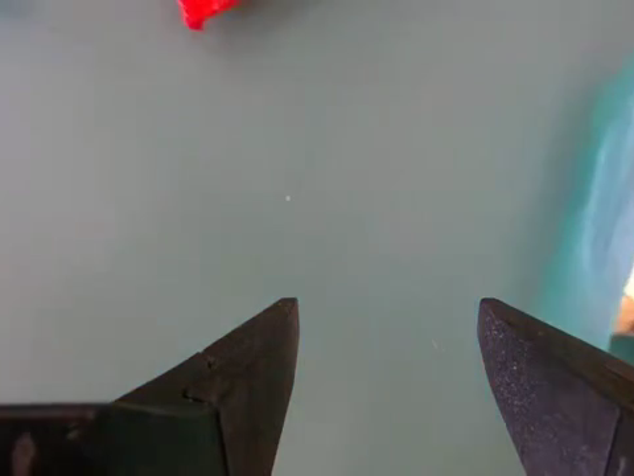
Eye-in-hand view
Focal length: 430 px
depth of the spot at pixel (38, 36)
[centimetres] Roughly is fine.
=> 21 cm.
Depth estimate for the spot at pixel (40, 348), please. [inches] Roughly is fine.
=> 8 in.
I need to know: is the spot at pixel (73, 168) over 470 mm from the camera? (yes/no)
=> No.
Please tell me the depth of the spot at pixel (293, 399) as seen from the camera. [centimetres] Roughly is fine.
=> 21 cm.
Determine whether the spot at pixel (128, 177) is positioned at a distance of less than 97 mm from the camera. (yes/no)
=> No.
